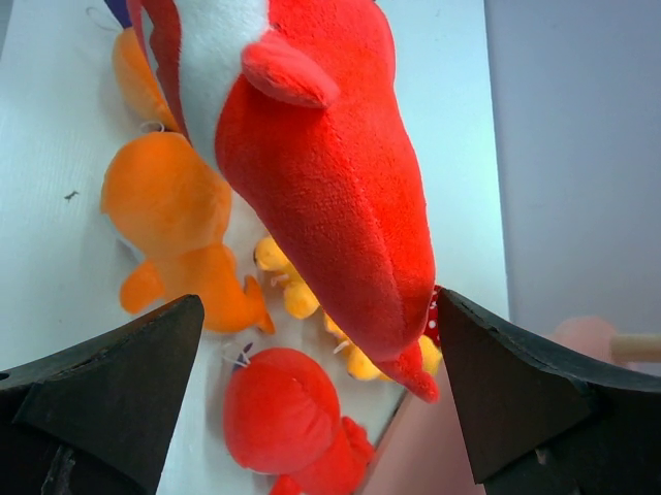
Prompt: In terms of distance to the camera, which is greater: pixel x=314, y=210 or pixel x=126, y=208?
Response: Pixel x=126, y=208

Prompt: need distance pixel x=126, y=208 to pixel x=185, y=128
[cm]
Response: 20.2 cm

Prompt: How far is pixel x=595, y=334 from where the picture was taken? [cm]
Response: 43.7 cm

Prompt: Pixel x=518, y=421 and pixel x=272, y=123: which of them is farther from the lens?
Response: Pixel x=272, y=123

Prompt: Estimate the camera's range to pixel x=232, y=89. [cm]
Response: 13.1 cm

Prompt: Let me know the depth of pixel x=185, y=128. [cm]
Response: 15.0 cm

